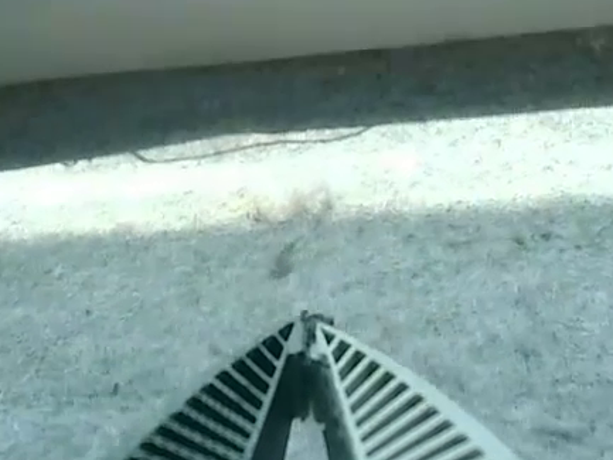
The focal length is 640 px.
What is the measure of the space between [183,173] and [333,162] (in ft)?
0.309

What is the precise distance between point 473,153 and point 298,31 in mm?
185

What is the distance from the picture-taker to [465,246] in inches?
12.32

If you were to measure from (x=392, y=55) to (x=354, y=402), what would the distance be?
402 mm

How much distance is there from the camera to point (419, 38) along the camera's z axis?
18.56 inches

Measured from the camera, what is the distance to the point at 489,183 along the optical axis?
0.345 metres

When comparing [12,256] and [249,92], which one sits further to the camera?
[249,92]

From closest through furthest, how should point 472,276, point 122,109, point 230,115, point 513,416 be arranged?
1. point 513,416
2. point 472,276
3. point 230,115
4. point 122,109

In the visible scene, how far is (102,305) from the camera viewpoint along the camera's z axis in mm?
330

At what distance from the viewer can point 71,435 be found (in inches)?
10.87

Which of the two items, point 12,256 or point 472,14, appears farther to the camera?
point 472,14

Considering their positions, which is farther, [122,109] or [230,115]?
[122,109]

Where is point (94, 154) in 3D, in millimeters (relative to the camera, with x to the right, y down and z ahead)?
(-141, -50, 436)

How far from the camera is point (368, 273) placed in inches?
12.24

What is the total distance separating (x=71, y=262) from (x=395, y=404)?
297mm

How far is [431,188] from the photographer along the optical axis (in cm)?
35.1

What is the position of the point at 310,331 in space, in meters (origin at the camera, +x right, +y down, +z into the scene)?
(0.001, 0.019, 0.120)

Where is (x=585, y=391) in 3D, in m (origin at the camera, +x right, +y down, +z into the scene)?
(0.110, 0.063, 0.245)

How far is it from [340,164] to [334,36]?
14.4 cm

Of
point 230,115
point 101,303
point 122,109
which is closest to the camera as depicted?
point 101,303

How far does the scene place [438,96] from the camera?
41.7 cm

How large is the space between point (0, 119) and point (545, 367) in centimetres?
42.8

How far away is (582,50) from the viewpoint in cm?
42.8
